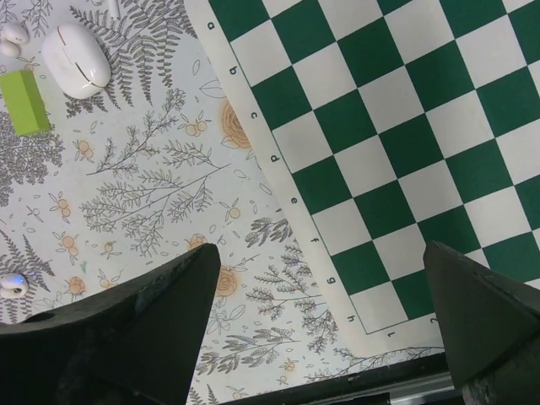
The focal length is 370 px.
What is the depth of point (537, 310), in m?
0.08
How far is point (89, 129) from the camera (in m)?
0.32
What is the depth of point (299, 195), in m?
0.29
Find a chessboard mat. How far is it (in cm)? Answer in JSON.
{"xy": [511, 126], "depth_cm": 25.8}
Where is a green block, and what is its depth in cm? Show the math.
Pixel: (23, 101)
Edges: (13, 71), (34, 134)
Apparent span = √((34 - 13)² + (134 - 71)²) = 66 px
Physical span ≈ 5.3 cm
Distance = focal length × physical span / apparent span = 370 × 5.3 / 66 = 29.7 cm
